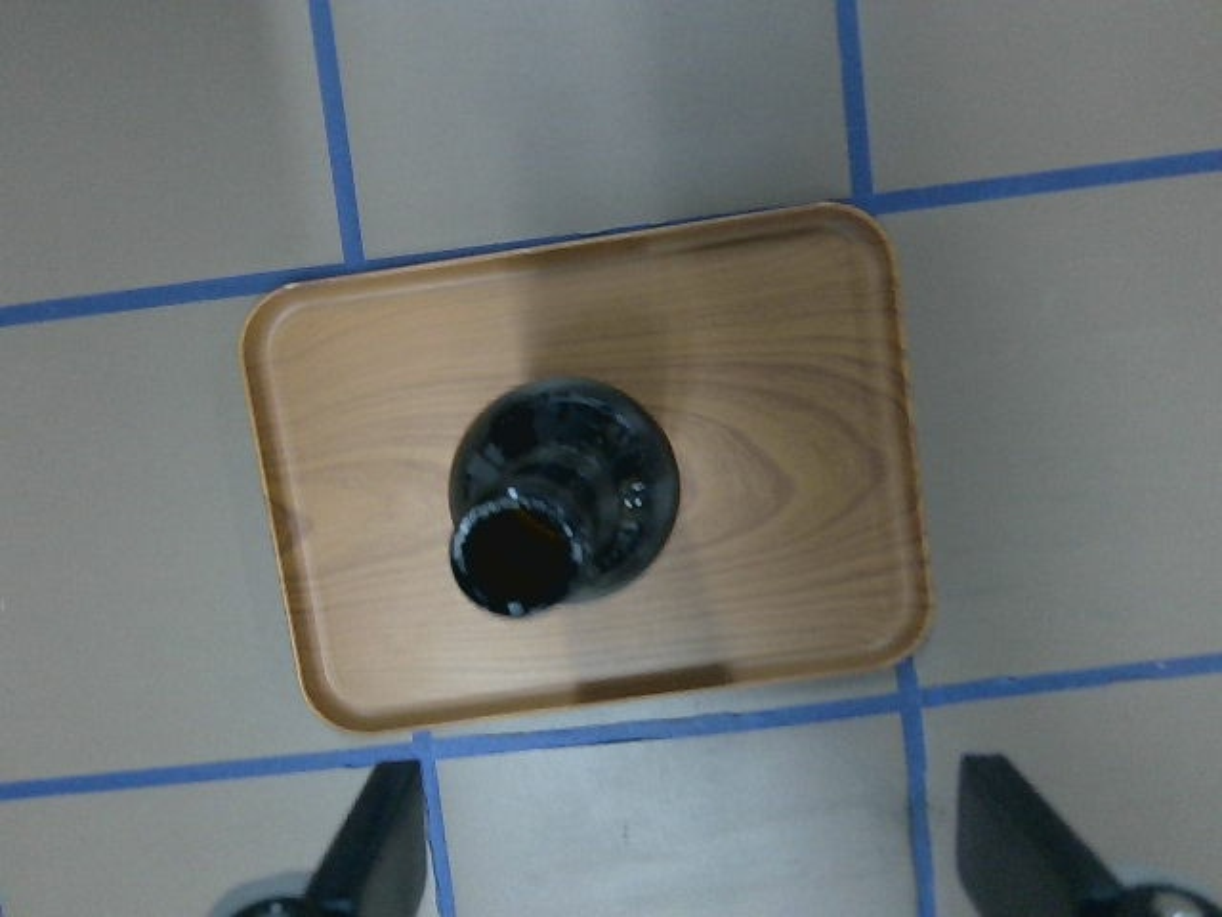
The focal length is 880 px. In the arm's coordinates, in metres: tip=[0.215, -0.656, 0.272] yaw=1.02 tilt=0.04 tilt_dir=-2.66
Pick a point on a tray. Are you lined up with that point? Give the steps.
Tray: at (802, 383)
Where the gripper would land: (659, 529)
Offset right in the image ≈ 0.069 m
Offset up in the image ≈ 0.071 m
Image right, in the arm's axes = (cos(yaw), sin(yaw)) = (cos(1.02), sin(1.02)) = (0.523, 0.852)
Image up, in the arm's axes = (-sin(yaw), cos(yaw)) = (-0.852, 0.523)
Move = offset right · image right + offset up · image up = 0.069 · (0.523, 0.852) + 0.071 · (-0.852, 0.523) = (-0.024, 0.096) m
Goal = tip + move = (0.215, -0.656) + (-0.024, 0.096) = (0.191, -0.560) m
Length of the move = √((-0.024)² + 0.096²) = 0.099 m
Lined up (within 0.02 m)? 0.099 ≥ 0.02, so no
